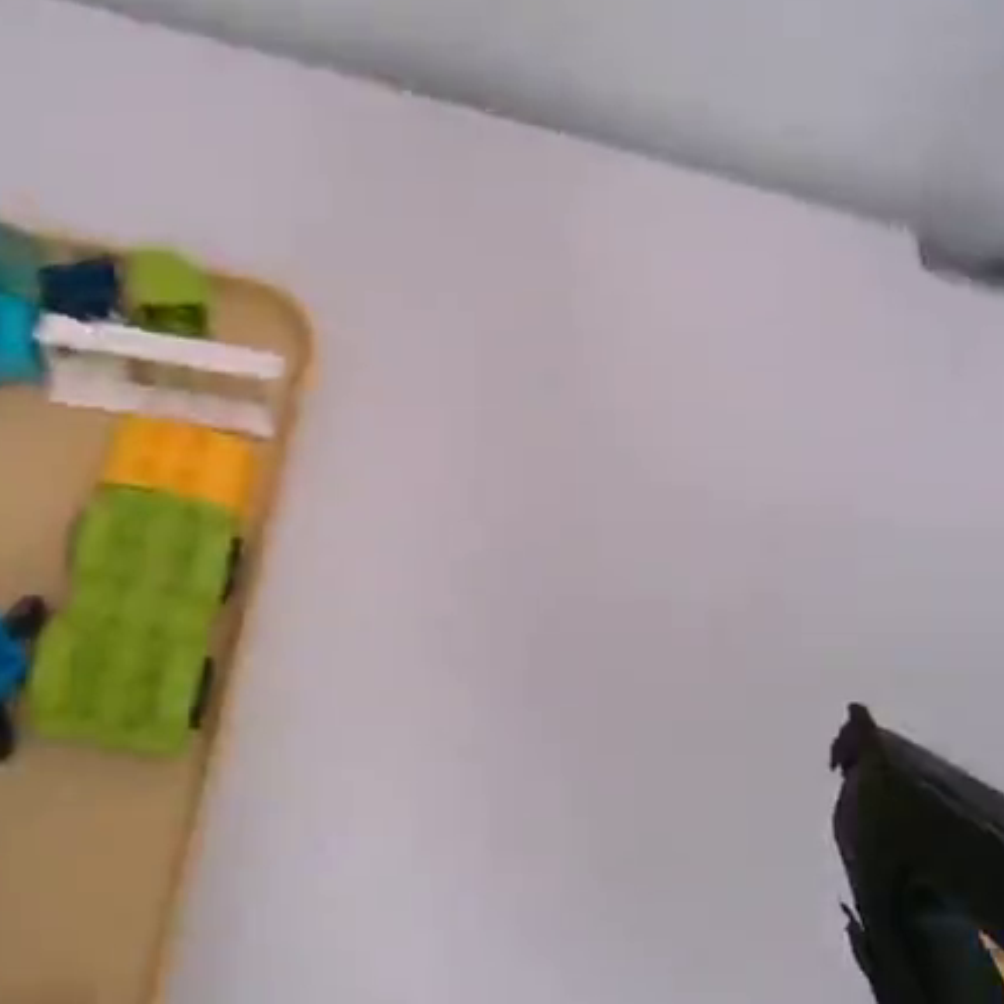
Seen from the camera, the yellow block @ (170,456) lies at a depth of 36 centimeters.
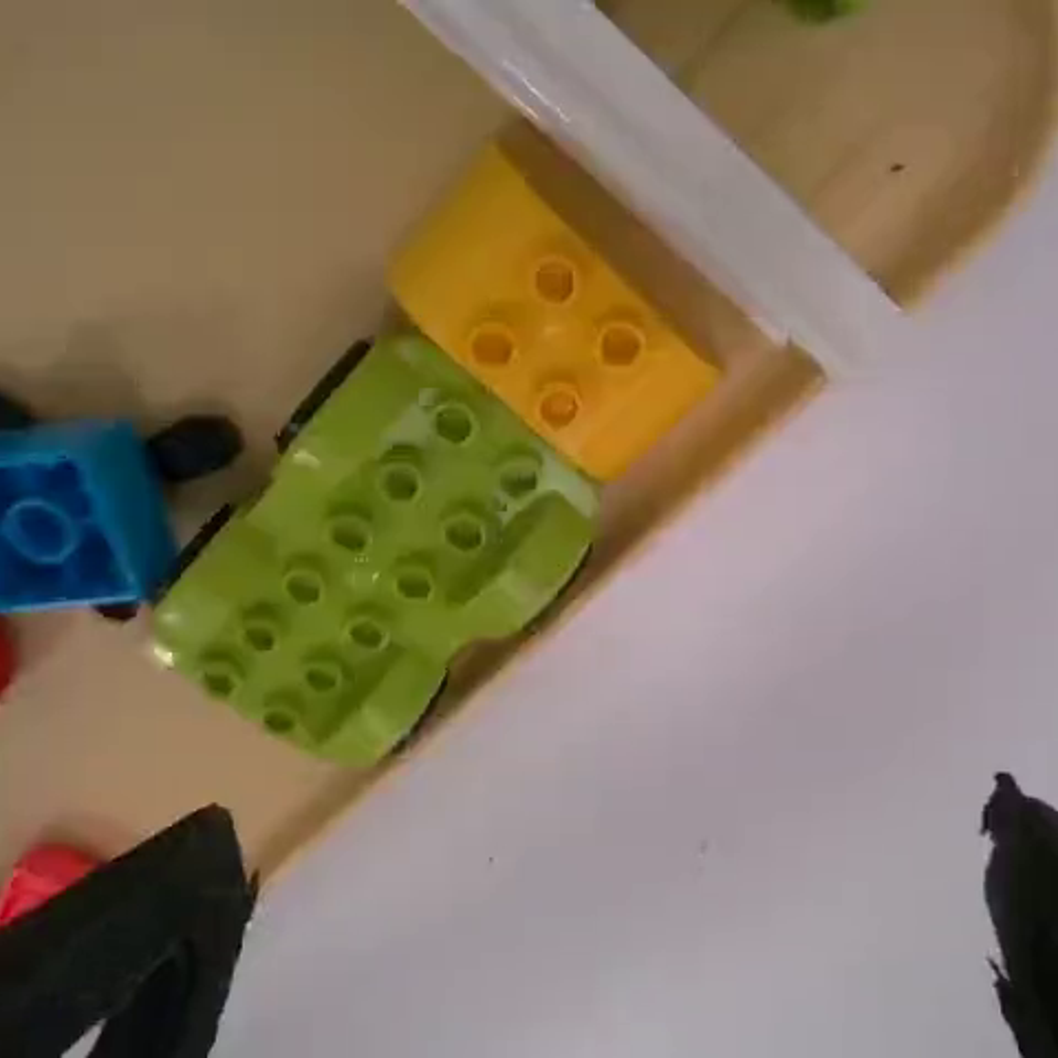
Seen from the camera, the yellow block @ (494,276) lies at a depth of 16 centimeters.
